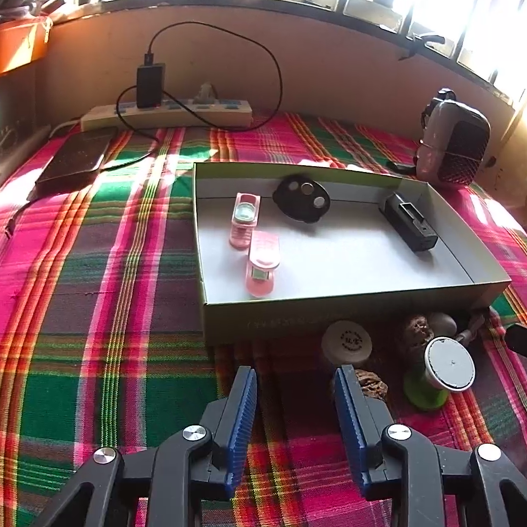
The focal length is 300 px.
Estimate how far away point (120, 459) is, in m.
0.063
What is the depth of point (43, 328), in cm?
13.5
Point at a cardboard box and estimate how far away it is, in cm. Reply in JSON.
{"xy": [347, 265], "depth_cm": 22.1}
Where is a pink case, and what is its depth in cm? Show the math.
Pixel: (265, 254)
Edge pixels: (247, 262), (277, 266)
Span in the image = sqrt((277 - 247)^2 + (266 - 262)^2) = 30 px
Real span: about 1.6 cm
Distance from the camera = focal length * real span / span in the image = 300 * 1.6 / 30 = 16.0 cm
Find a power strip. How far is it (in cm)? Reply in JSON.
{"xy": [224, 112], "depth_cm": 35.7}
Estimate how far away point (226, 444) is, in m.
0.073
